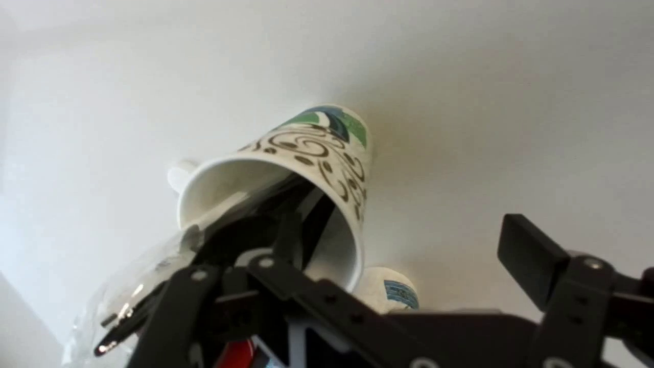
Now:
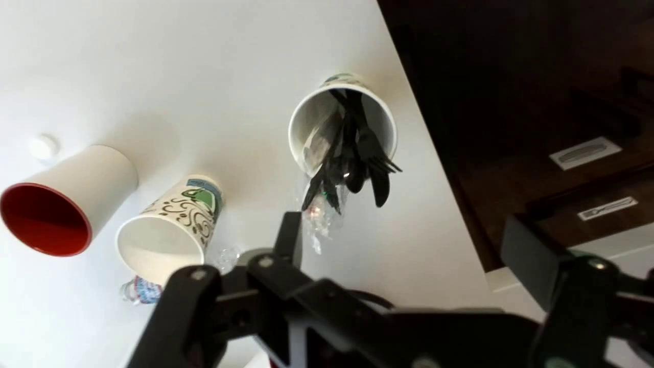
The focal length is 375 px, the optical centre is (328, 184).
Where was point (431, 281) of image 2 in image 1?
out of view
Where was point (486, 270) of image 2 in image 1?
out of view
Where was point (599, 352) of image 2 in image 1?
on the gripper
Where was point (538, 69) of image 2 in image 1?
out of view
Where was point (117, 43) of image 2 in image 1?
[357, 61]
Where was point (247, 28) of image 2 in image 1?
[613, 88]
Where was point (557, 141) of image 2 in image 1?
out of view
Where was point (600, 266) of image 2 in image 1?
on the gripper
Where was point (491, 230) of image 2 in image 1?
out of view
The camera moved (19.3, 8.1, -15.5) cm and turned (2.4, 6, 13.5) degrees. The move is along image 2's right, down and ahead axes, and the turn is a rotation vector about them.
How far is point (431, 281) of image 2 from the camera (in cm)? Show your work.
In image 1: out of view, so can't triangulate
Depth by eye ~ 50.3 cm
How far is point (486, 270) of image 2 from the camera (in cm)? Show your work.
In image 1: out of view, so can't triangulate
Depth by eye ~ 54.5 cm
